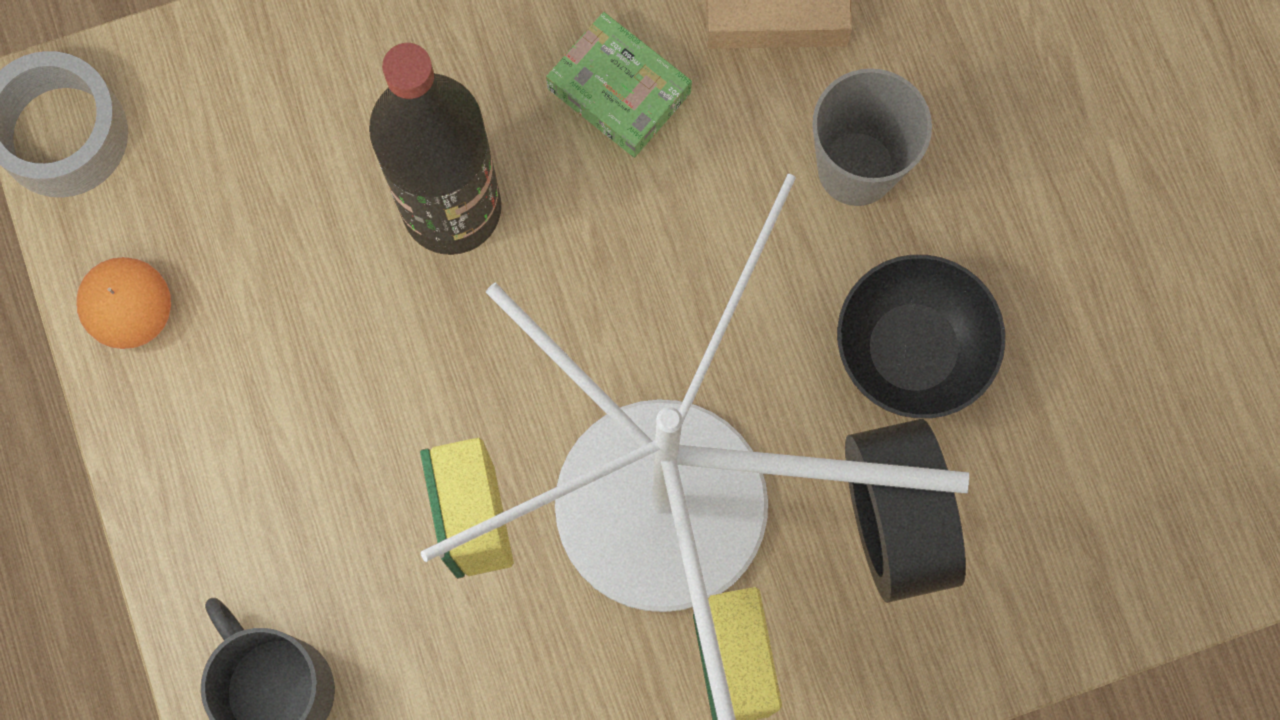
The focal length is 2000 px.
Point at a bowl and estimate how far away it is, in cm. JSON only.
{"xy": [921, 336], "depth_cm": 148.4}
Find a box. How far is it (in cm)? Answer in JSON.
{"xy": [619, 84], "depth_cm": 149.8}
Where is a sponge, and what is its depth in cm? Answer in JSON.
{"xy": [466, 505], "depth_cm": 113.4}
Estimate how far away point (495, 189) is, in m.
1.448
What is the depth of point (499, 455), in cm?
146.9
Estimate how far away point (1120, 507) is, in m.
1.462
